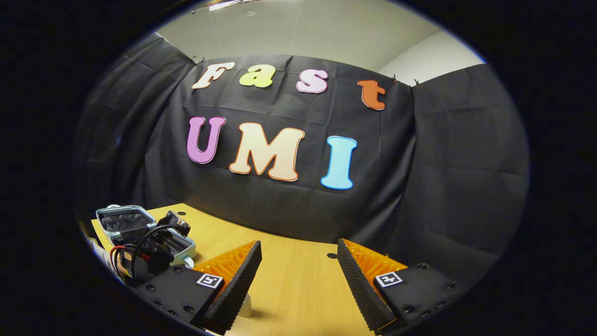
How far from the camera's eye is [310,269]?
0.503m

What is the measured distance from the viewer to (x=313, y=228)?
31.41 inches

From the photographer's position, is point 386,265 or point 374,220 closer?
point 386,265

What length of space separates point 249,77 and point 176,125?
26.45 inches

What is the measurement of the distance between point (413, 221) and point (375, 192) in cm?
32.9

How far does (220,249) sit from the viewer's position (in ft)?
1.705

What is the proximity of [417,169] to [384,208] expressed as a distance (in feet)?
1.198

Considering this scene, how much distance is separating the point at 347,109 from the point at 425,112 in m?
0.600

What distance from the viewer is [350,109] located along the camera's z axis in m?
0.876

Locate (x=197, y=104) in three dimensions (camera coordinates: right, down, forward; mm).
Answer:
(-738, -541, 858)

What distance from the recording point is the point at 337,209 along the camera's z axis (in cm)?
80.1

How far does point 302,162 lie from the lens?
83.6 centimetres

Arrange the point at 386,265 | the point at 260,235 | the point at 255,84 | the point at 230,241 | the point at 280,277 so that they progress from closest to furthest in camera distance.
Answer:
1. the point at 386,265
2. the point at 280,277
3. the point at 230,241
4. the point at 260,235
5. the point at 255,84

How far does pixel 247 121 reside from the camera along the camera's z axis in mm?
850

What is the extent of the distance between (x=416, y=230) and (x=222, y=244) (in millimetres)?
1034

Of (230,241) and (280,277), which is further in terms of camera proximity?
(230,241)

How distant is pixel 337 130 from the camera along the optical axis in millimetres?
863

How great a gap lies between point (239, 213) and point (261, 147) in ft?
1.482

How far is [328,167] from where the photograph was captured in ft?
2.724

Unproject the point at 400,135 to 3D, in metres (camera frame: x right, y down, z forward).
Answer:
(0.665, -0.255, 0.832)

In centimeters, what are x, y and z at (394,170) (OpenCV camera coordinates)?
(61.2, 0.9, 84.8)

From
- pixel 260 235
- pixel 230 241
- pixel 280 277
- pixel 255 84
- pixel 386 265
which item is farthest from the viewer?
pixel 255 84

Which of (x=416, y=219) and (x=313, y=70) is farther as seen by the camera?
(x=313, y=70)
